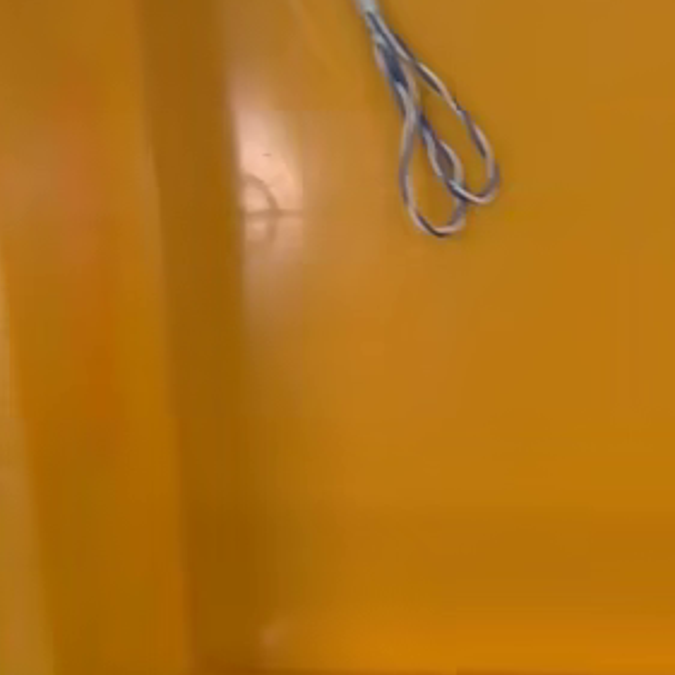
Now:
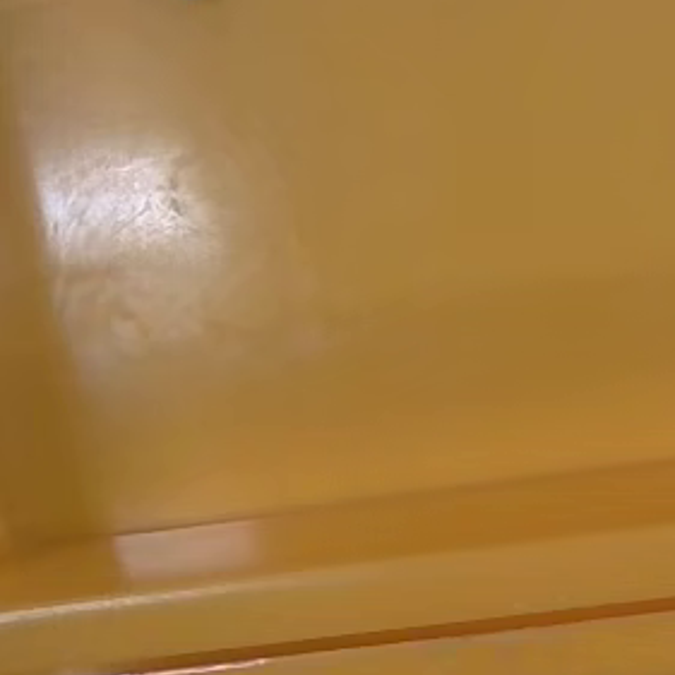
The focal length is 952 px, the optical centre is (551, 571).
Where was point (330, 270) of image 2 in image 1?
[525, 486]
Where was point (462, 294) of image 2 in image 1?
[639, 523]
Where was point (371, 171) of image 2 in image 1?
[576, 408]
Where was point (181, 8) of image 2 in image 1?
[431, 248]
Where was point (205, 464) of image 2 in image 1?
[384, 631]
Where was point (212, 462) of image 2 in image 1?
[390, 630]
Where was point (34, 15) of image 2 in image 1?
[298, 232]
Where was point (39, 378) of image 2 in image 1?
[248, 535]
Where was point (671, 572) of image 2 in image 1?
out of view
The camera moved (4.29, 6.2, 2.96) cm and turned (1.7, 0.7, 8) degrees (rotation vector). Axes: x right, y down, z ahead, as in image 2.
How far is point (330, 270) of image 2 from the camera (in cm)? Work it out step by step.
Match in image 1: (525, 486)
Lens distortion: small
Without the rotation = (525, 486) rotated by (-1.7, -0.7, -8) degrees = (504, 520)
Parallax in y = 520 − 270 = 250 px
Pixels from centre = 520 − 571 = -51 px
Depth = (focal length × move down − pixels from centre × move ahead) / parallax = (952 × 6.2 − (-51) × 2.96) / 250 = (5902.4 − (-150.96)) / 250 = 6053.36 / 250 = 24.2 cm
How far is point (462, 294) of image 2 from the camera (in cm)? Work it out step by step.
Match in image 1: (639, 523)
Lens distortion: small
Without the rotation = (639, 523) rotated by (-1.7, -0.7, -8) degrees = (622, 540)
Parallax in y = 540 − 294 = 246 px
Pixels from centre = 540 − 571 = -31 px
Depth = (focal length × move down − pixels from centre × move ahead) / parallax = (952 × 6.2 − (-31) × 2.96) / 246 = (5902.4 − (-91.76)) / 246 = 5994.16 / 246 = 24.4 cm
